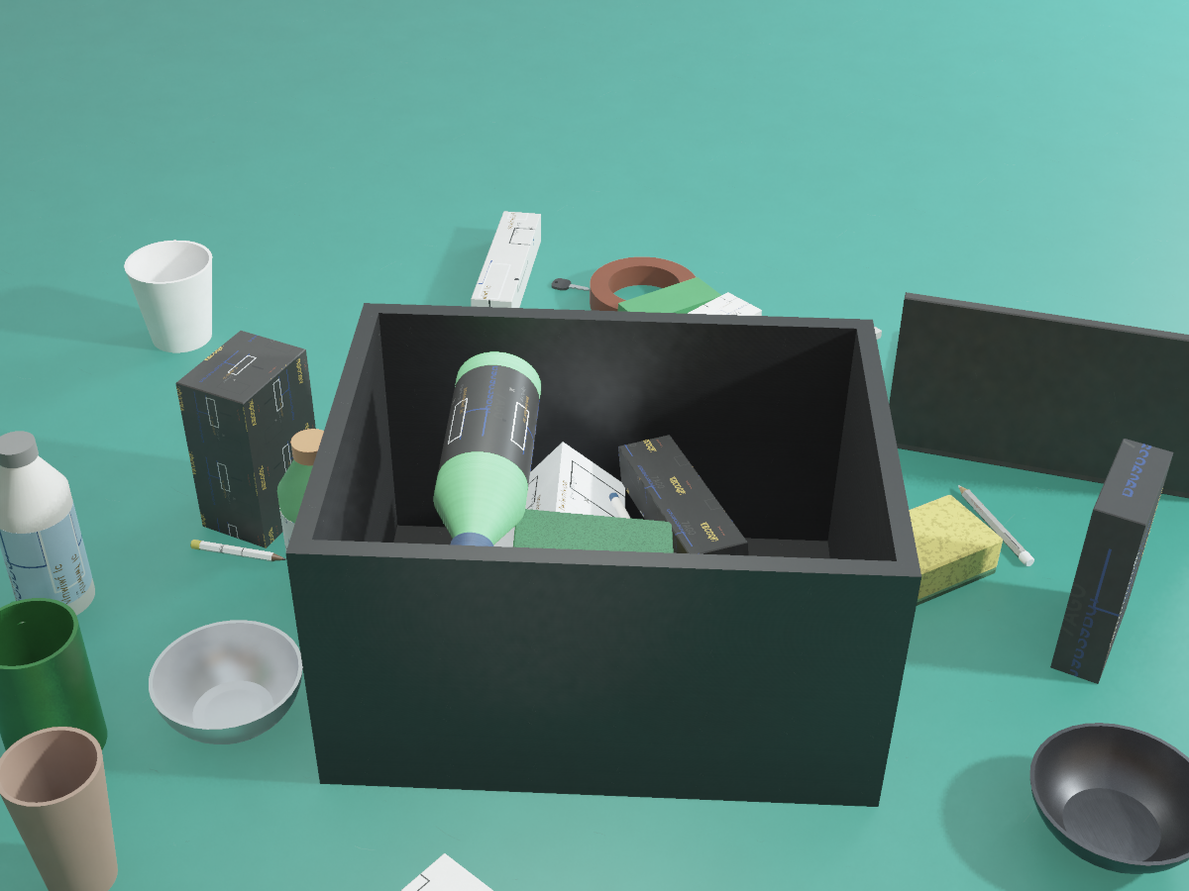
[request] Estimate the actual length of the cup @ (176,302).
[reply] 0.4 ft
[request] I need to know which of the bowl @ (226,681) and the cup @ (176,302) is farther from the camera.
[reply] The cup
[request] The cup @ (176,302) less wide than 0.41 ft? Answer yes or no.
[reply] Yes
